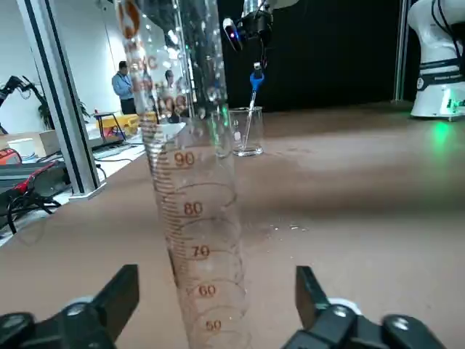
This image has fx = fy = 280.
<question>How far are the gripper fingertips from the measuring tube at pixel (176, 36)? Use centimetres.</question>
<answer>11.6 cm.</answer>
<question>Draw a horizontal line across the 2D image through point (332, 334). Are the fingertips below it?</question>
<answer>No.</answer>
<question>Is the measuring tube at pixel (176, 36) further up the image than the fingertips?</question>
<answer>Yes.</answer>
